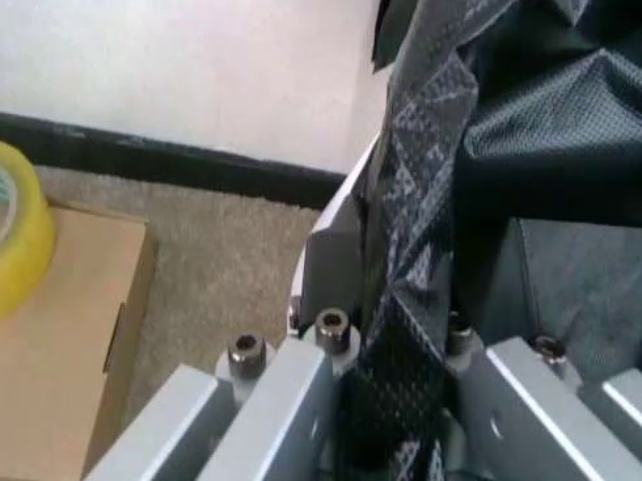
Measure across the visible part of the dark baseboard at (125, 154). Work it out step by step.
Actual size ≈ 4.2 cm
Edge pixels: (122, 175), (128, 136)
Apparent size = √((128 − 122)² + (175 − 136)²) = 39 px
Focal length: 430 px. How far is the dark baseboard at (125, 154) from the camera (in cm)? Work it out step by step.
Distance = focal length × actual size / apparent size = 430 × 4.2 / 39 = 46.3 cm
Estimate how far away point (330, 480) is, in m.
0.090
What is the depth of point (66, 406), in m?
0.332
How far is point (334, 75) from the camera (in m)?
0.418
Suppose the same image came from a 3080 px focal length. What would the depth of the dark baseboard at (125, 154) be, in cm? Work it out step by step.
Distance = focal length × actual size / apparent size = 3080 × 4.2 / 39 = 331.7 cm
